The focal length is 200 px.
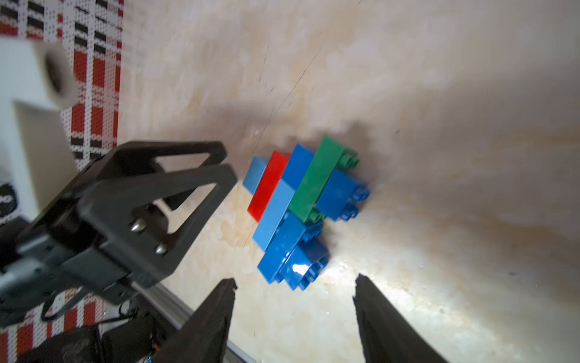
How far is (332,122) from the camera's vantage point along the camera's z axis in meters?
0.19

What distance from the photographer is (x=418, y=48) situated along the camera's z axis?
0.488ft

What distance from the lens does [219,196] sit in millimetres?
155

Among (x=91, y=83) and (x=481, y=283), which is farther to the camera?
(x=91, y=83)

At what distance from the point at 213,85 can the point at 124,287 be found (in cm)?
25.1

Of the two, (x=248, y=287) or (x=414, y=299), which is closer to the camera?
(x=414, y=299)

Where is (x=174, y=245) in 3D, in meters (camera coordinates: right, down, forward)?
(-0.083, 0.044, 0.143)

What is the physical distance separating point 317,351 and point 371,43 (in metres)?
0.26

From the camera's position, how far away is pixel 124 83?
0.50 m

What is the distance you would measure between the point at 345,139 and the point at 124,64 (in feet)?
2.02

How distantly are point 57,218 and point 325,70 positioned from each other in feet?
0.70

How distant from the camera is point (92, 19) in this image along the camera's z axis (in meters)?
0.52

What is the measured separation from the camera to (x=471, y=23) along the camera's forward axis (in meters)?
0.13

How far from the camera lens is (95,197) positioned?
0.355ft

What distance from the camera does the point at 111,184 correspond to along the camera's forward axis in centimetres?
11.6

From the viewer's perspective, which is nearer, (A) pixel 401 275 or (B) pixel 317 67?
(A) pixel 401 275

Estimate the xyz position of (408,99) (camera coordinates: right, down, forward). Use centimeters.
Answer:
(8.7, -5.5, 15.2)
